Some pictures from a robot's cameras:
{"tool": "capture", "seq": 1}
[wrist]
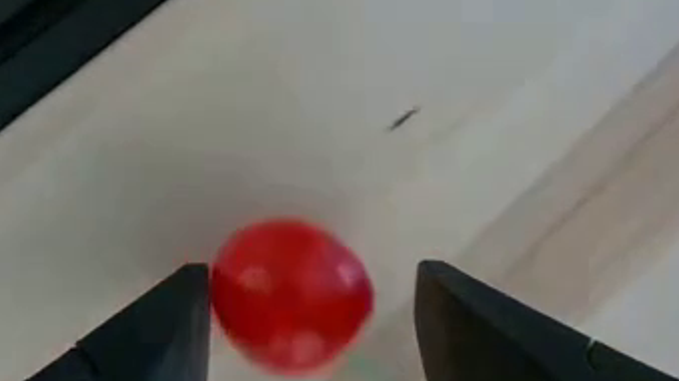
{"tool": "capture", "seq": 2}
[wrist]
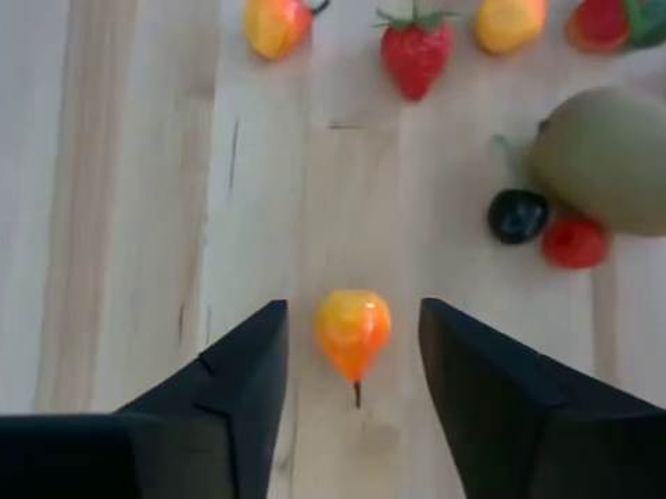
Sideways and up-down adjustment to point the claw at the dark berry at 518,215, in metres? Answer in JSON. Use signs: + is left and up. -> {"left_m": -0.073, "up_m": 0.002}
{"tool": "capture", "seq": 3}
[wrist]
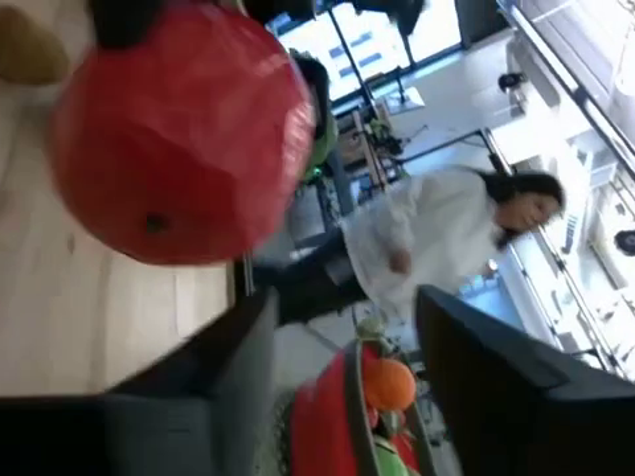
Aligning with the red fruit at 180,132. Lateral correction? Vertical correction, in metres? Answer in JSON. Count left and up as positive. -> {"left_m": 0.044, "up_m": 0.042}
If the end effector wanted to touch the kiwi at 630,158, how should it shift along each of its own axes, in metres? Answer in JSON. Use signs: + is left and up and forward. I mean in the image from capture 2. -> {"left_m": -0.107, "up_m": 0.028, "forward_m": 0.075}
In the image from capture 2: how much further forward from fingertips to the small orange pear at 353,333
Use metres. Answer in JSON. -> {"result_m": 0.056}
